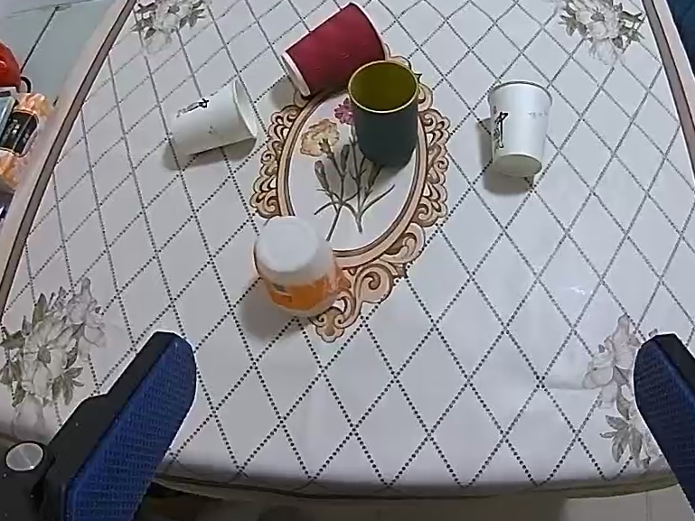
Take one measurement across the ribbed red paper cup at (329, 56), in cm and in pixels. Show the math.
True span ~ 12.0 cm
Edge pixels: (293, 84), (372, 25)
Span in the image = sqrt((372 - 293)**2 + (84 - 25)**2) = 99 px
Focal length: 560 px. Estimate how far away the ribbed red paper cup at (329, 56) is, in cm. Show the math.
Distance = focal length * true span / span in the image = 560 * 12.0 / 99 = 67.9 cm
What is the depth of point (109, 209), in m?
0.613
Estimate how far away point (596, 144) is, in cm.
65.4
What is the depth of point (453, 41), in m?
0.750
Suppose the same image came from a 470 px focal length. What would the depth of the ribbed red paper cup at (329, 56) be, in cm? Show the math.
Distance = focal length * true span / span in the image = 470 * 12.0 / 99 = 57.0 cm
